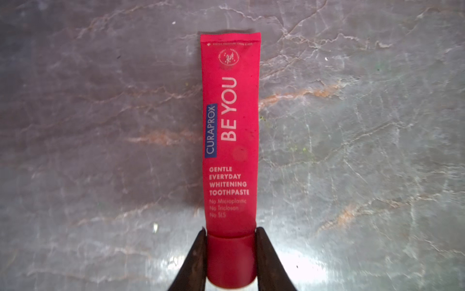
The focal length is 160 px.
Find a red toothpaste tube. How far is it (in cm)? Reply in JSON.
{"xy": [231, 51], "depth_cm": 11.0}
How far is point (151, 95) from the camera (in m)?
0.127
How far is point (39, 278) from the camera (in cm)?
12.1
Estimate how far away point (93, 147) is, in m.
0.124
